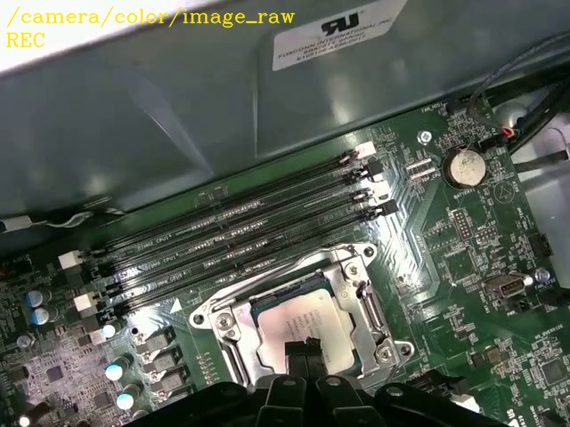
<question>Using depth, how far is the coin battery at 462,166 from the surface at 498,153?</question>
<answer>2.7 cm.</answer>
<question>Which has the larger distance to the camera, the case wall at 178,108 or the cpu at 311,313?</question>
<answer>The cpu.</answer>
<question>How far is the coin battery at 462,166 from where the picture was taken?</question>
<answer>18.7 cm.</answer>
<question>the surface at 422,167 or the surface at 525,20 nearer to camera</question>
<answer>The surface at 525,20.</answer>
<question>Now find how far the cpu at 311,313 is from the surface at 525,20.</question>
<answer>14.5 cm.</answer>
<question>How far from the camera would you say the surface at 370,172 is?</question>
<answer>17.2 cm.</answer>
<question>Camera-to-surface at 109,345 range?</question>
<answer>17.5 cm.</answer>
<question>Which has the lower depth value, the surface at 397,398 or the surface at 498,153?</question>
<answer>The surface at 397,398.</answer>
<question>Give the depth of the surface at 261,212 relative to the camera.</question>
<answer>18.1 cm.</answer>
